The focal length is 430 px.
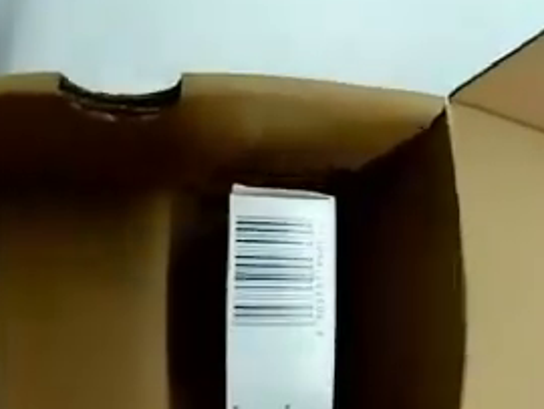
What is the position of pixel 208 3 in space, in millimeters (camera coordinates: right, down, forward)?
(-31, -101, 193)

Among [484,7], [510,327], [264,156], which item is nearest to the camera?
[510,327]

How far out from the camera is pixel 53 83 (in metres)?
0.08

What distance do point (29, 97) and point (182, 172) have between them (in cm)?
6.0

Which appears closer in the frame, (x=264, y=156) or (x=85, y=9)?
(x=264, y=156)

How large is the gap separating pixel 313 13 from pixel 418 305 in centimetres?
15.9

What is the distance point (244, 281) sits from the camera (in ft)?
0.35

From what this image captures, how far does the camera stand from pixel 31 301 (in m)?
0.14

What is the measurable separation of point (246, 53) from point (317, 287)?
124mm

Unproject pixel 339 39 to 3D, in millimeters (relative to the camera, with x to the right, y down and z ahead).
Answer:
(34, -83, 201)

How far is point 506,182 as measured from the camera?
9.7 centimetres

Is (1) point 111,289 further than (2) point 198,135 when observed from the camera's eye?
Yes

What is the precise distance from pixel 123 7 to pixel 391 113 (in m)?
0.15

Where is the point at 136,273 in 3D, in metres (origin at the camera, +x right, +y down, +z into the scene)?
(-0.052, 0.026, 0.155)

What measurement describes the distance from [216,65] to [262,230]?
0.10 meters

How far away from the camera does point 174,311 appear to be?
15.5 centimetres

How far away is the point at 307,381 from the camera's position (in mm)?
104

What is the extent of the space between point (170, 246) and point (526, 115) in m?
0.13

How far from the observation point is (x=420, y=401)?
0.10 metres

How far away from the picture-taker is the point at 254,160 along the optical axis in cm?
12.3

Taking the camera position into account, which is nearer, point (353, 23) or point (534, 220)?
point (534, 220)

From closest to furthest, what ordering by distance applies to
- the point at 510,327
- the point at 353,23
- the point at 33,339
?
the point at 510,327 < the point at 33,339 < the point at 353,23

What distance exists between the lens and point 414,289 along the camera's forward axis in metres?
0.11
